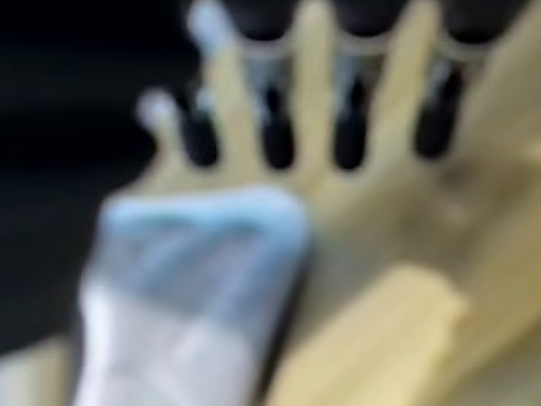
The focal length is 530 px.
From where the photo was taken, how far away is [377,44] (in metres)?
0.10

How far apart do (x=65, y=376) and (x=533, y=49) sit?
146mm

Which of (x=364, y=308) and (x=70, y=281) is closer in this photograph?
(x=70, y=281)

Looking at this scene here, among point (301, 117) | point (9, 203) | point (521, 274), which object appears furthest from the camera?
point (301, 117)

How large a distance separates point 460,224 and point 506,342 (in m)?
0.04

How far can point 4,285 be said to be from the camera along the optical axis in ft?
0.23

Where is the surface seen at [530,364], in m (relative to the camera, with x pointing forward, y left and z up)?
(0.104, -0.054, -0.033)

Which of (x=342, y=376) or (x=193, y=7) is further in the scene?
(x=342, y=376)

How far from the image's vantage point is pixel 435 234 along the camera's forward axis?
0.465 ft

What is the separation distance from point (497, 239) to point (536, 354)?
0.105 feet

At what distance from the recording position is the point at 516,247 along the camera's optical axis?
122 mm

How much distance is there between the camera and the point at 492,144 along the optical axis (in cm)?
14.4

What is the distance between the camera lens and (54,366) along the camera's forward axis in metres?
0.10

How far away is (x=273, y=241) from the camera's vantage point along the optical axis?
0.17 meters

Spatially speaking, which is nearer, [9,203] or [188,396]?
[9,203]

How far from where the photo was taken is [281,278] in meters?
0.17

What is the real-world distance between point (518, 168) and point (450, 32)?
0.06 m

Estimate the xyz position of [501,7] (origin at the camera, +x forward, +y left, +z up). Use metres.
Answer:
(0.080, -0.034, 0.029)

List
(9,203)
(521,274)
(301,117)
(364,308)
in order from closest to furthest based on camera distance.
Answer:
(9,203)
(521,274)
(364,308)
(301,117)

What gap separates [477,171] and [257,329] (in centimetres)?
7.8

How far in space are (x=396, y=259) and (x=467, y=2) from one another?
8.2cm

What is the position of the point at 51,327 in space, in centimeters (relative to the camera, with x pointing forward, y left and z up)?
(8.0, 3.2, -1.8)

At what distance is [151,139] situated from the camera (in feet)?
0.22
